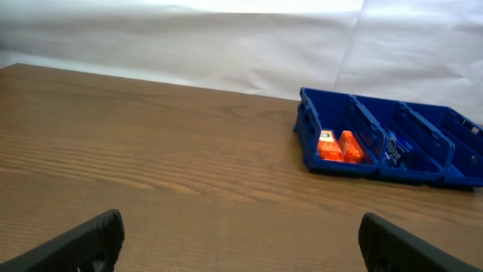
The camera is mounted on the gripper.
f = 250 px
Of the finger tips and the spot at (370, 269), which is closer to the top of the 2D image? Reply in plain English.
The finger tips are nearer the top of the 2D image than the spot at (370, 269).
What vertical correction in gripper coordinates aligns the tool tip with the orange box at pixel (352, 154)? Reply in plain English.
For the arm to point straight at the orange box at pixel (352, 154), its up/down shift in the gripper's own frame is 4.5 in down.
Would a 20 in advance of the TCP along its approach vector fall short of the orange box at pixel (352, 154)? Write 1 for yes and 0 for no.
0
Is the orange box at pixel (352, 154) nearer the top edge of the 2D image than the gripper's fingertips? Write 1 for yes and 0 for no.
1.
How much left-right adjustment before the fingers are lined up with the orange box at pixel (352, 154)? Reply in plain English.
The lateral offset of the orange box at pixel (352, 154) from the gripper fingertips is 6.3 in right.
